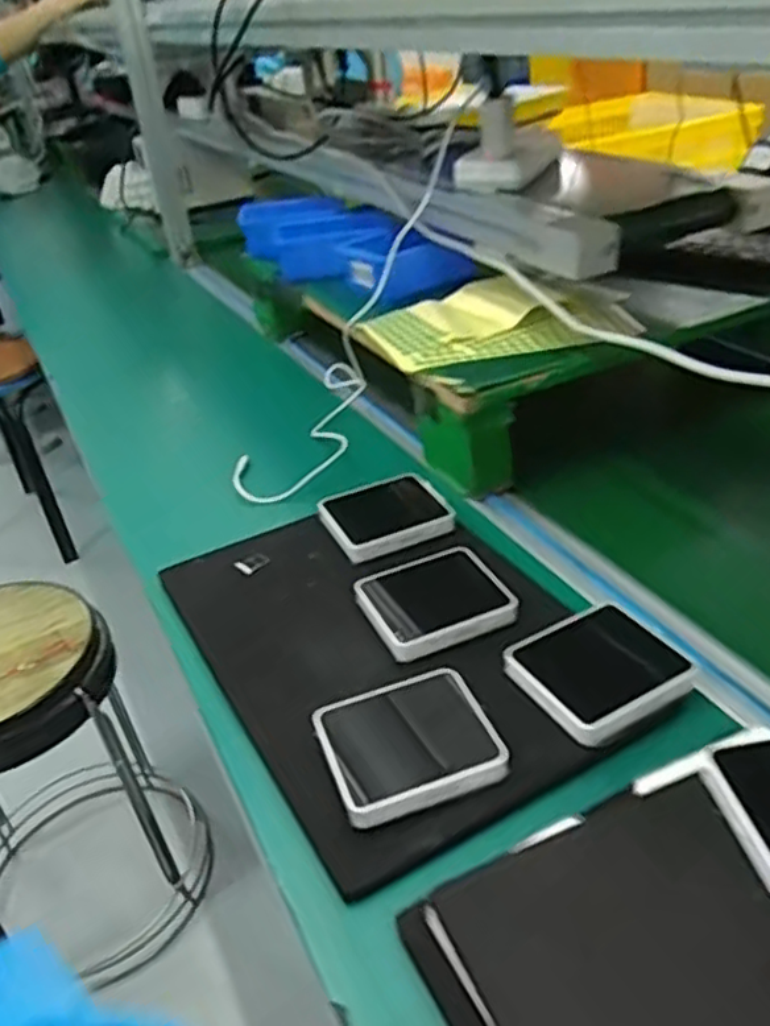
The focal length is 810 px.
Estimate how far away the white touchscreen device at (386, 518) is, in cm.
71.8
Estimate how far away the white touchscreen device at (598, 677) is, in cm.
54.2
